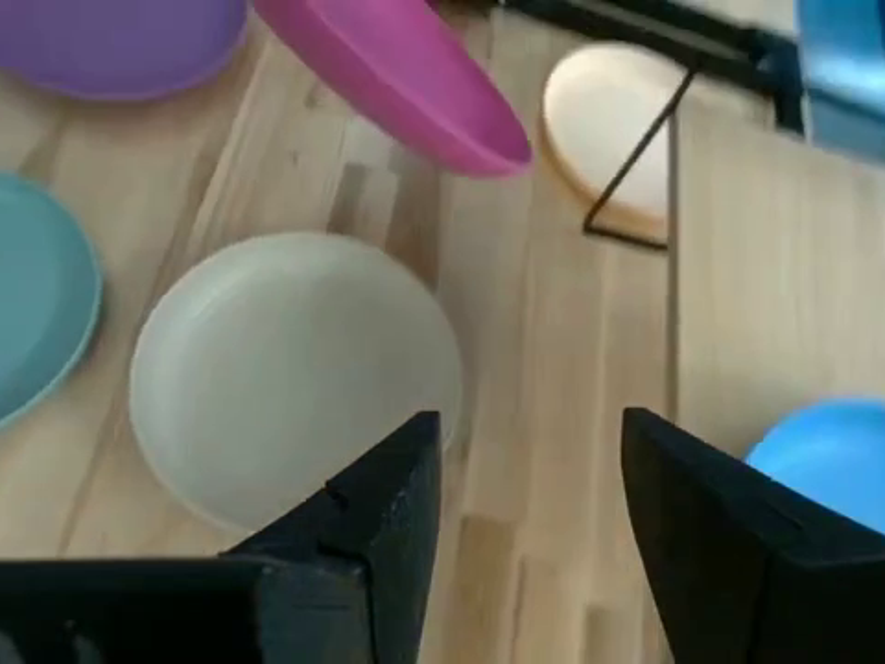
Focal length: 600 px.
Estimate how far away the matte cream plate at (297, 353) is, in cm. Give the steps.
Actual size ≈ 20.8 cm
Opposite edges: (138, 436), (435, 301)
Size in pixels = √((435 - 138)² + (436 - 301)²) = 326 px
Distance from the camera = focal length · actual size / size in pixels = 600 · 20.8 / 326 = 38.3 cm
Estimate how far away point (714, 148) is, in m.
0.373
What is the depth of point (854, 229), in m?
0.379
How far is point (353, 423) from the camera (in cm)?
40.1
